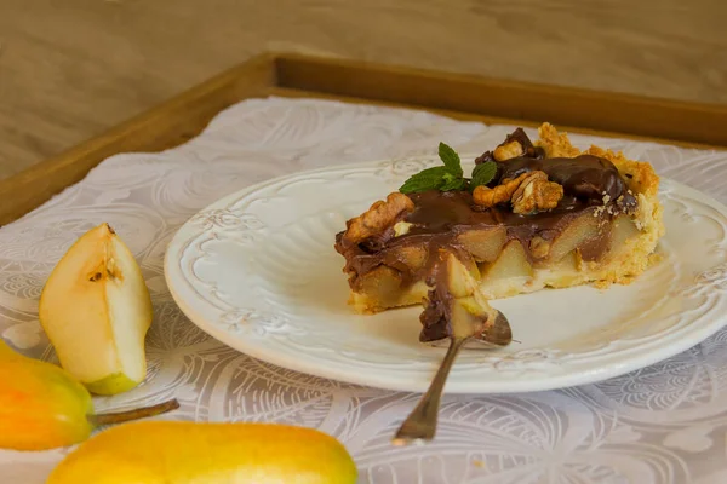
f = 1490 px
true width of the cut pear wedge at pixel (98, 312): 4 cm
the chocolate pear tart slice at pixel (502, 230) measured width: 6 cm
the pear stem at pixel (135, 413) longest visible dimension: 3 cm
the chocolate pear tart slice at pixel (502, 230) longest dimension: 13 cm
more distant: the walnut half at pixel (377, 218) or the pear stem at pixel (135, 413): The walnut half
